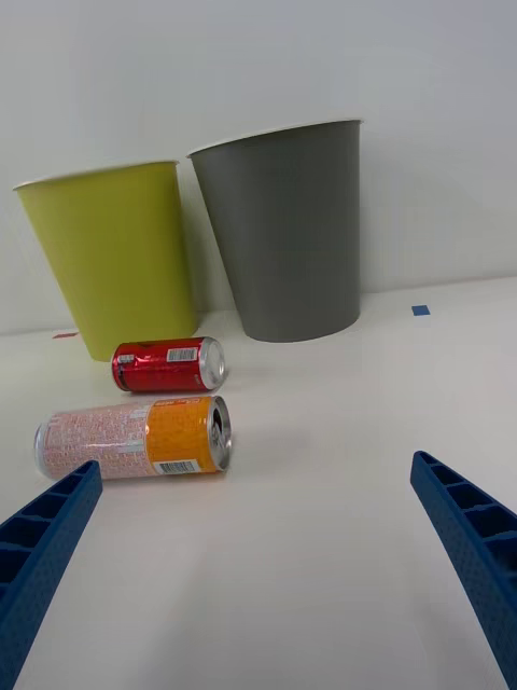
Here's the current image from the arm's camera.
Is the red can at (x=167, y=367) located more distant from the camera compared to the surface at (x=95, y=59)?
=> No
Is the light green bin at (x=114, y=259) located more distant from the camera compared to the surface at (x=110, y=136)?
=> No
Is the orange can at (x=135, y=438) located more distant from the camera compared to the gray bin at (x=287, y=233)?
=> No
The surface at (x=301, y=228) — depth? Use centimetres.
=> Maybe 45.0cm.
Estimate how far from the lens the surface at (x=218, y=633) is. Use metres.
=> It's about 0.191m away.
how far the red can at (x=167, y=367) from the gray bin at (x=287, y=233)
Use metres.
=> roughly 0.189m
